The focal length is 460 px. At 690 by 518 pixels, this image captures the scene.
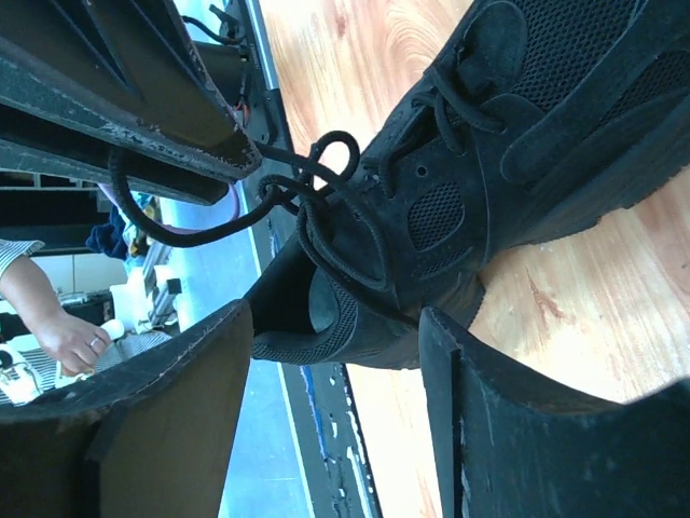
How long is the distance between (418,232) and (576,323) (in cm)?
9.4

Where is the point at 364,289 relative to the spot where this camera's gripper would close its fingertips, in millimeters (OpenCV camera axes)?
(12, -4, 47)

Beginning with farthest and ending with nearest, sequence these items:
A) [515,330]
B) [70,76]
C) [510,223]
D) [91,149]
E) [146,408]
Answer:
[515,330] → [510,223] → [91,149] → [70,76] → [146,408]

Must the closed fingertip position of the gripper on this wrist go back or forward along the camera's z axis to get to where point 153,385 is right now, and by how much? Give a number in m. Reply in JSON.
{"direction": "back", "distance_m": 0.067}

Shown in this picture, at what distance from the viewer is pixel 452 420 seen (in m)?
0.10

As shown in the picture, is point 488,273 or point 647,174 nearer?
point 647,174

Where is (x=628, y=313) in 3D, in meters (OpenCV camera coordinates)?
(0.119, 0.023, 0.192)

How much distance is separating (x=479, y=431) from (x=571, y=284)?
0.524 ft

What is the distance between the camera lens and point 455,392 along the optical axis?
92mm

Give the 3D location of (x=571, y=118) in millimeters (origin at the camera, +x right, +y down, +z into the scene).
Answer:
(71, -44, 143)

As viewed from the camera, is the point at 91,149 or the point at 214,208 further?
the point at 214,208

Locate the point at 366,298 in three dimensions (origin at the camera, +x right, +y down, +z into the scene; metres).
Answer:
(0.009, 0.017, 0.197)

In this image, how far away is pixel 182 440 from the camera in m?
0.09

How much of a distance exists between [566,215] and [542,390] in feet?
0.42

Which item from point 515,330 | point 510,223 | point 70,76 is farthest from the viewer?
point 515,330

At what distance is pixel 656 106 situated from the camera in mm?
140

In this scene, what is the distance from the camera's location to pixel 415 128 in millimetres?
178

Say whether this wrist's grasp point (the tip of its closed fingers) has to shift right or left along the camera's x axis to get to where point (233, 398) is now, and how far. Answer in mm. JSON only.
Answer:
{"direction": "left", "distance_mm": 26}

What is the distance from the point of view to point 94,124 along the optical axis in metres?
0.11

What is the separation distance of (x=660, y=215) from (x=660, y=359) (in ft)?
0.19

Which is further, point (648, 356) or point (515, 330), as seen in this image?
point (515, 330)

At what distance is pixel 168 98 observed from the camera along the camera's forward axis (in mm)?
120

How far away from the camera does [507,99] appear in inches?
5.75

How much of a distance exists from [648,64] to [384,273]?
0.11 meters

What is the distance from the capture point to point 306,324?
11.33 inches

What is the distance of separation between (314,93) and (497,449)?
0.38 m

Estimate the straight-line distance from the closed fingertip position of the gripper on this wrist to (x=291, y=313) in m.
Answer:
0.13
